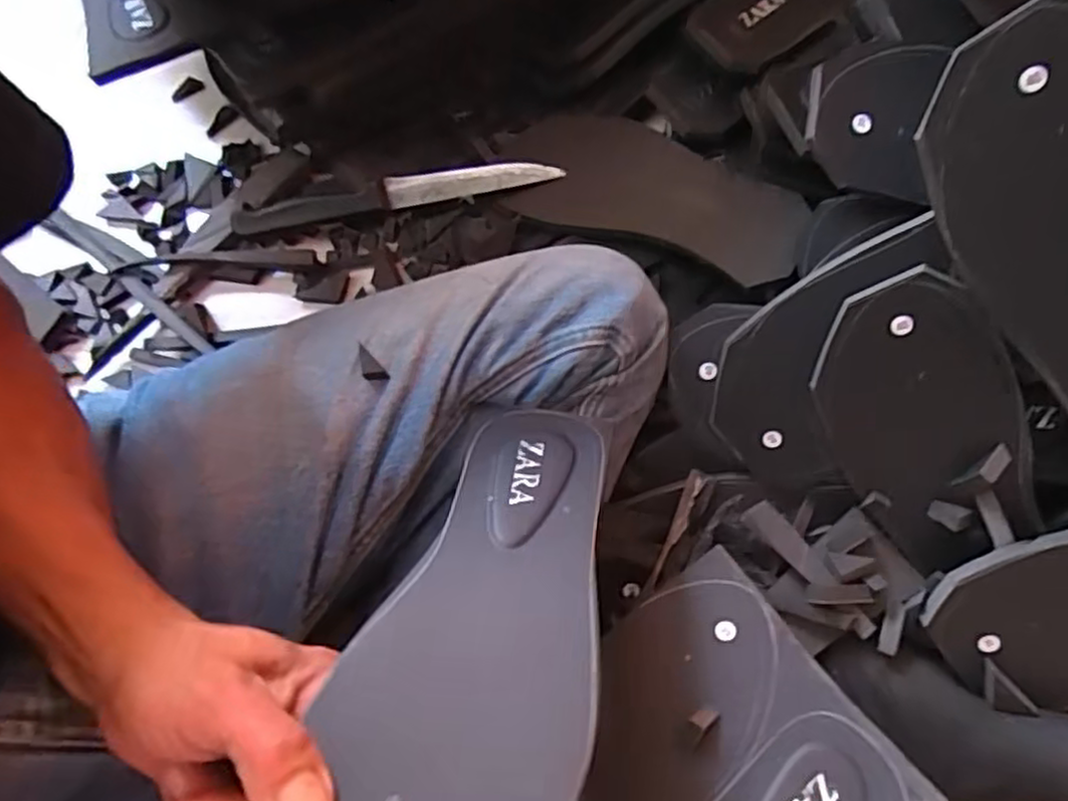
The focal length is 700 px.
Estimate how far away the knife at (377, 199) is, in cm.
55.4
